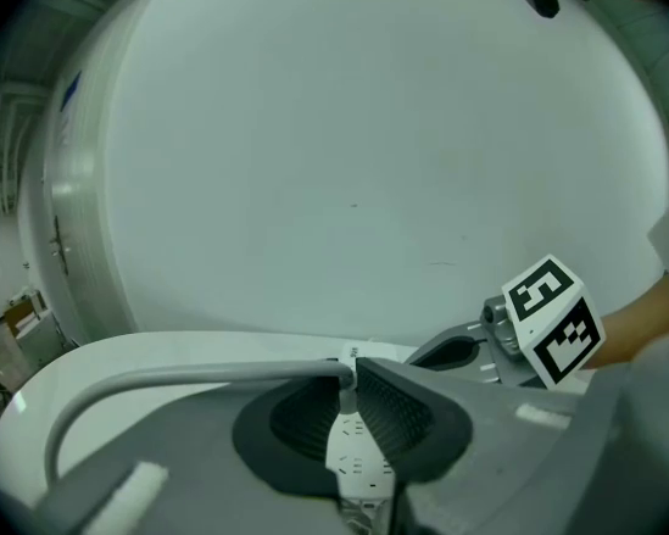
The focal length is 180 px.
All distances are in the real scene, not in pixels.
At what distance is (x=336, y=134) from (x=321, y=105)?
5.6 cm

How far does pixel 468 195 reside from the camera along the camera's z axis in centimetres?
25.1

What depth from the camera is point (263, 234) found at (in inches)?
11.88

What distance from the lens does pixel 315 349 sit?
0.328 meters

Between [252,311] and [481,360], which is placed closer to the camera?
[481,360]

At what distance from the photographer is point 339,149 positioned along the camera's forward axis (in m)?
0.249

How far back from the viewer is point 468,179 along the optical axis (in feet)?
0.797

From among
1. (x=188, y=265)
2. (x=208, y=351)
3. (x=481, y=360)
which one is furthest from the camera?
(x=188, y=265)

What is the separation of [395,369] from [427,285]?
0.267m

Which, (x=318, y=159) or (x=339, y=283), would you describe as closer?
(x=318, y=159)

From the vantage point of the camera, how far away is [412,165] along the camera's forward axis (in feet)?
0.810

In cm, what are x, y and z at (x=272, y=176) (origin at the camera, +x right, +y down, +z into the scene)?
(-10.0, -14.5, 26.9)

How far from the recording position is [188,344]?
0.993 feet

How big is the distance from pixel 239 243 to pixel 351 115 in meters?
0.281

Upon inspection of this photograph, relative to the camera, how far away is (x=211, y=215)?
0.973 feet

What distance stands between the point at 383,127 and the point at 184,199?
0.374m

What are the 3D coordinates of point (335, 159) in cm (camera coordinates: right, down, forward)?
(0.1, -16.4, 25.4)
